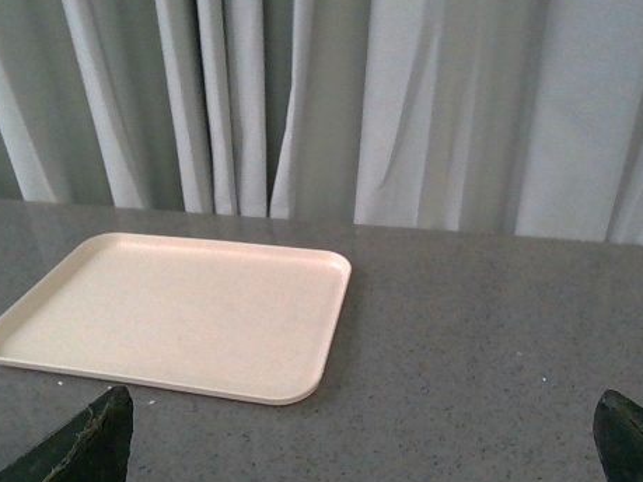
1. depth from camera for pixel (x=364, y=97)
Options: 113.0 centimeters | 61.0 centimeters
61.0 centimeters
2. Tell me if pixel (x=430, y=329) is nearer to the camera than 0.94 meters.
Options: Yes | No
Yes
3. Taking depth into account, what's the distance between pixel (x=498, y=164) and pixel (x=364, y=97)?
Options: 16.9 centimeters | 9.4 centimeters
16.9 centimeters
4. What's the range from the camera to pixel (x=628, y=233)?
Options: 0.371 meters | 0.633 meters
0.633 meters
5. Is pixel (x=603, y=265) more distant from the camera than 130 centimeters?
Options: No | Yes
No
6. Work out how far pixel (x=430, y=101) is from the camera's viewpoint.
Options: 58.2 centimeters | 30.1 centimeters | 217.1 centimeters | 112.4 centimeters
58.2 centimeters
